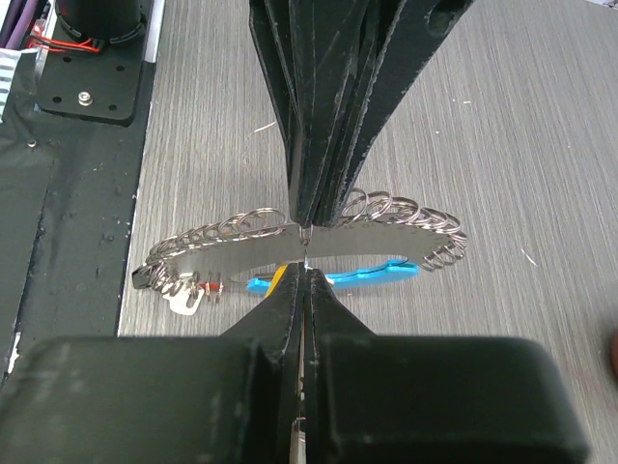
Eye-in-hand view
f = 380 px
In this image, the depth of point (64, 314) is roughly 25.5 cm.
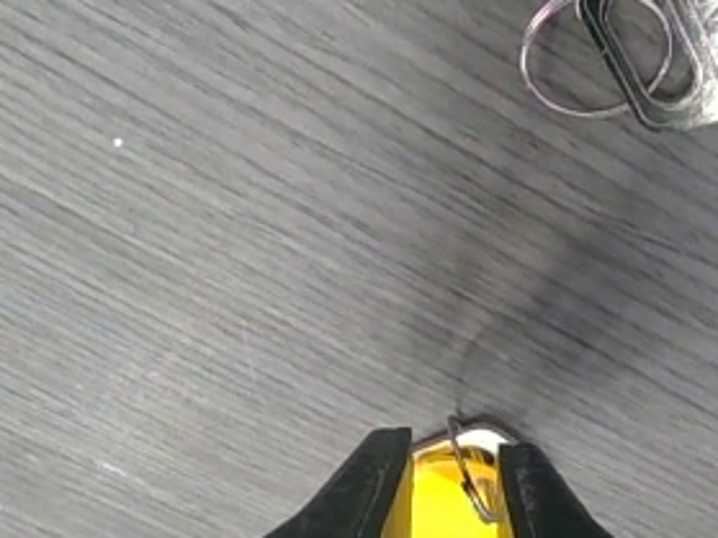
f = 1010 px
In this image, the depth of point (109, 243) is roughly 15.3 cm.
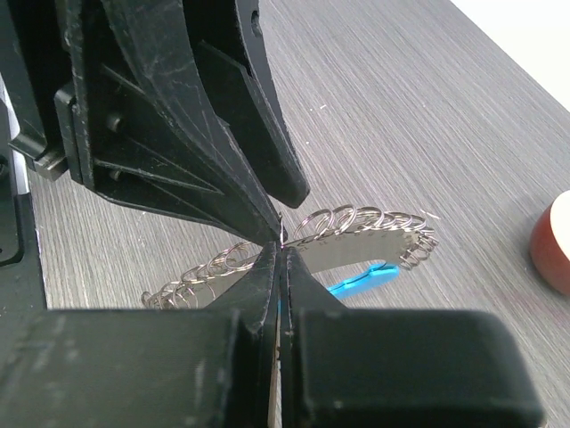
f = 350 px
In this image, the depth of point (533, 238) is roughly 34.8 cm.
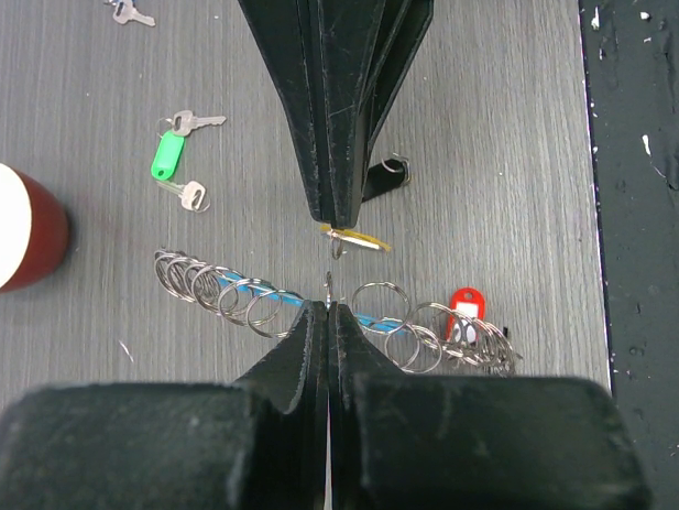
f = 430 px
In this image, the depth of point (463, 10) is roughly 32.4 cm.
